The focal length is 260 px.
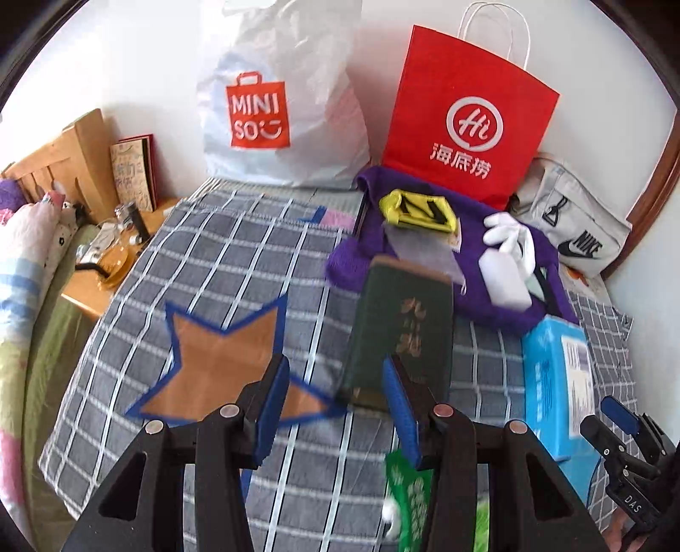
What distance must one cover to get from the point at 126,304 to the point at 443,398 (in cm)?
31.3

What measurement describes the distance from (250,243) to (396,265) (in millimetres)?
173

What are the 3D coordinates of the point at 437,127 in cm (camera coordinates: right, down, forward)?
(14.3, -23.5, 29.0)

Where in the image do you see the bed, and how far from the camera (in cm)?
(221, 272), 26.6 cm

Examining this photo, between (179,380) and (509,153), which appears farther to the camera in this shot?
(509,153)

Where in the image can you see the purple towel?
(476, 303)

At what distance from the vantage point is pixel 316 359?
0.225 meters

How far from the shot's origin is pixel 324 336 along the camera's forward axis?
23.7cm

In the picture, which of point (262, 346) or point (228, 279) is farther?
point (228, 279)

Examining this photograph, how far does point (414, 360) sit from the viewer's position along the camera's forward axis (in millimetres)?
173

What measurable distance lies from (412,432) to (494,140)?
0.391 m

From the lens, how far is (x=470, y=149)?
0.300m

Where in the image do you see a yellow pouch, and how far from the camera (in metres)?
[419, 210], 0.324 metres

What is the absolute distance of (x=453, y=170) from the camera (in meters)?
0.337

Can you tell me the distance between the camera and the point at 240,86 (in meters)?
0.212

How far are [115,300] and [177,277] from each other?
0.274 ft

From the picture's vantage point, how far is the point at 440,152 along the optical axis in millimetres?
320

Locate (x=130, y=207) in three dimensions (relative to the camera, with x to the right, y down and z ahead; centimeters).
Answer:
(-44.7, -19.1, 41.4)

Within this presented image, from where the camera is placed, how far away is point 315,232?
315 millimetres
